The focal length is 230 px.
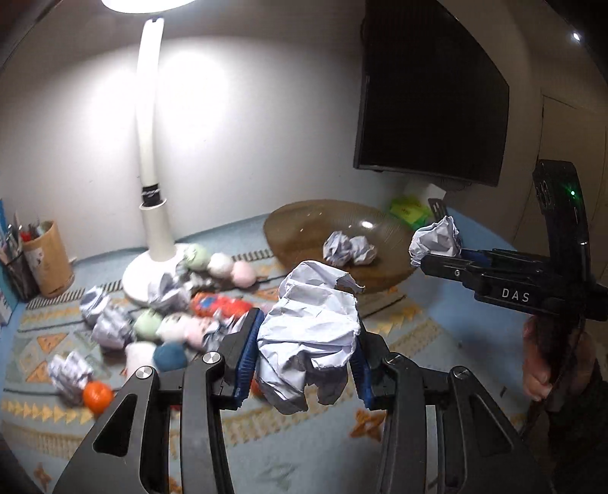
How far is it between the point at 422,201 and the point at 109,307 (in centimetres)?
70.8

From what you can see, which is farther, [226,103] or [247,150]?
[247,150]

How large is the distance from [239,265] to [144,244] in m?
0.23

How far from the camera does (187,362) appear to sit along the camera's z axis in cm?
20.2

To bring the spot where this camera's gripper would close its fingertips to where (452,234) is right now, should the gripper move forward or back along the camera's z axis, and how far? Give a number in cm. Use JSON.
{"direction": "forward", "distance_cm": 4.5}

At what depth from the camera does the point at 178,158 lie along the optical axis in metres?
0.35

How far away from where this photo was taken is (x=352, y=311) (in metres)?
0.10

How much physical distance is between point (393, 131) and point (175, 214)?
0.46 meters

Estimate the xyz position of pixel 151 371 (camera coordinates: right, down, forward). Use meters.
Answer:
(-0.052, 0.041, 0.061)

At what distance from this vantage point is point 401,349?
0.26m

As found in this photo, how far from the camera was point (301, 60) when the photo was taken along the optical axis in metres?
0.35

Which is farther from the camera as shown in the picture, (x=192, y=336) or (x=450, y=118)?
(x=450, y=118)

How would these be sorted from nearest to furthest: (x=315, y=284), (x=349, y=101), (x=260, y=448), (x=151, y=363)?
(x=315, y=284)
(x=260, y=448)
(x=151, y=363)
(x=349, y=101)

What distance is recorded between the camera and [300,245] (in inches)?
17.12

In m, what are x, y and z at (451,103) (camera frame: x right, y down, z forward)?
(0.383, -0.384, 0.411)

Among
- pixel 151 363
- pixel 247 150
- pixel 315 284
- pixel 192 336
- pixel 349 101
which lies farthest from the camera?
pixel 349 101

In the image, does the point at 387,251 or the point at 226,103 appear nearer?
the point at 226,103

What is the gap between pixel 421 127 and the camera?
0.42 m

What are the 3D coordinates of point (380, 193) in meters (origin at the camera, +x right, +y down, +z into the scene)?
(0.223, -0.171, 0.619)

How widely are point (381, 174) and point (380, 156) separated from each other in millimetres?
181

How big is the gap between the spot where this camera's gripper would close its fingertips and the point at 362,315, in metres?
0.21

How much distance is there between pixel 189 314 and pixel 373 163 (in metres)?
0.41

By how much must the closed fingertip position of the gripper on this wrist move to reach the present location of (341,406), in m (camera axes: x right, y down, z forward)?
(0.041, 0.120, 0.069)

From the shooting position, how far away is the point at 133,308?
274 mm

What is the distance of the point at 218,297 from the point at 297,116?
0.37 metres

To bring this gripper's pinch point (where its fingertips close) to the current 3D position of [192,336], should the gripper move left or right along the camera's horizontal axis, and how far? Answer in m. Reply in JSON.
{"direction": "left", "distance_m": 0.119}

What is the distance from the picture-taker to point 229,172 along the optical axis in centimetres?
41.2
